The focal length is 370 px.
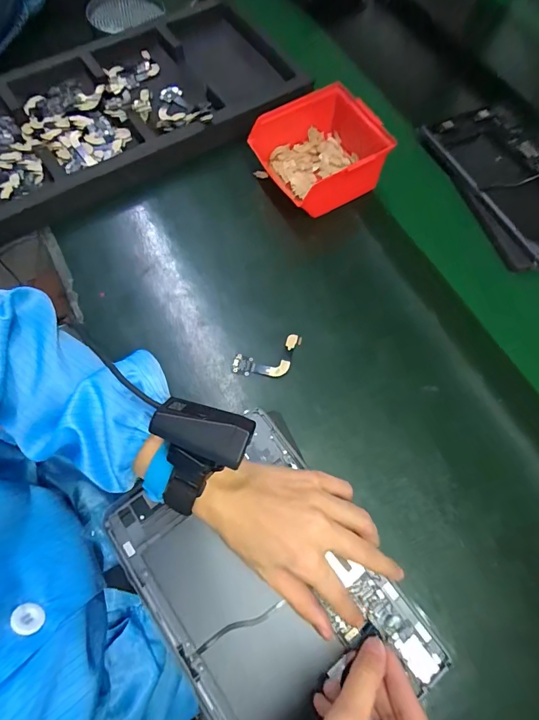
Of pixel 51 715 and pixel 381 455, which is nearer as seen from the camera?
pixel 51 715

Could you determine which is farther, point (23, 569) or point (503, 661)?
point (503, 661)

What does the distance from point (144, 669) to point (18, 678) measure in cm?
18.8

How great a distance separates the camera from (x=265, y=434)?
348 millimetres

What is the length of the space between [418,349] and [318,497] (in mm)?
209

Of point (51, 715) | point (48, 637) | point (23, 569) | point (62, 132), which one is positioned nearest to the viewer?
point (51, 715)

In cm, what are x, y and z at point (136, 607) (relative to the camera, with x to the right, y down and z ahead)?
(-14.0, 25.9, 39.3)

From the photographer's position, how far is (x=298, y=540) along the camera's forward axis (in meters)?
0.264

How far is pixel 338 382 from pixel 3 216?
0.408m

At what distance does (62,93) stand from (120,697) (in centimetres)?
70.6

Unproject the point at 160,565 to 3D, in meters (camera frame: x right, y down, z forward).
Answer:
(-0.091, 0.172, 0.313)

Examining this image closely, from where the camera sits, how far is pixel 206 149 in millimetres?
478

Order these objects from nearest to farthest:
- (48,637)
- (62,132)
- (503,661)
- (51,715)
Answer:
(51,715), (48,637), (503,661), (62,132)

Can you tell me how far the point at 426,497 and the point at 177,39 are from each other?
2.171 ft

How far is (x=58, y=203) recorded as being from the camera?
1.414ft

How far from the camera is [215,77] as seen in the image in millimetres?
563

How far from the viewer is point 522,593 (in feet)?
1.080

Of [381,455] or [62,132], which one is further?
[62,132]

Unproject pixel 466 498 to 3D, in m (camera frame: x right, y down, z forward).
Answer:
(0.185, 0.130, 0.351)

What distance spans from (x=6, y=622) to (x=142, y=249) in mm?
357

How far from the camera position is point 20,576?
0.872 ft

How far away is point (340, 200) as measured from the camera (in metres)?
0.453

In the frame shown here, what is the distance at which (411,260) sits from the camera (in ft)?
1.454
